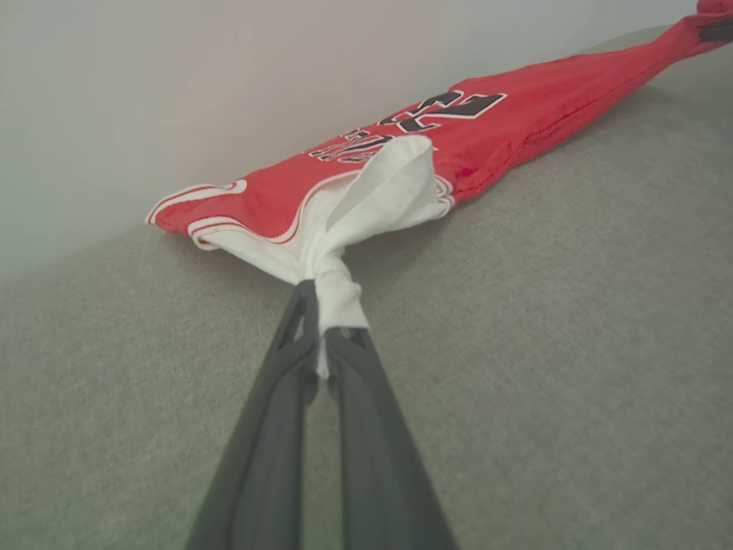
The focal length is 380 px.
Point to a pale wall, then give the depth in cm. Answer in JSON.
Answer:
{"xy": [82, 92], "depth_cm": 33.8}

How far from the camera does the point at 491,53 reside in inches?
22.77

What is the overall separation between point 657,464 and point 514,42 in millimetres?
643

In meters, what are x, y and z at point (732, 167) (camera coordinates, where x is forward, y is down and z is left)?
(0.239, -0.068, -0.232)

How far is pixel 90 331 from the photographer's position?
199mm

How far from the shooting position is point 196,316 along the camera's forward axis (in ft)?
0.649

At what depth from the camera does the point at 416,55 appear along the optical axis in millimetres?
509

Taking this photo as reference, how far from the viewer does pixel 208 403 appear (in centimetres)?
16.2

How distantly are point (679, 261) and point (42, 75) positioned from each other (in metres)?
0.509

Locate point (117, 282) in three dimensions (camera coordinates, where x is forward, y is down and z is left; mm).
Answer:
(228, 5, 158)

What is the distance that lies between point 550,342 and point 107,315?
0.768 feet

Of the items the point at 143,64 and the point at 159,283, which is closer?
the point at 159,283

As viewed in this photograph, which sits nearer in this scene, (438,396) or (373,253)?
(438,396)

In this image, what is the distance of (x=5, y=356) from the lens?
0.194m

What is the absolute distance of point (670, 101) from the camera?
0.305 meters

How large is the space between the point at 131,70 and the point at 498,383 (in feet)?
1.405

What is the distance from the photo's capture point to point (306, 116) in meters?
0.479

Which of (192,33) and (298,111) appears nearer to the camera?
(192,33)
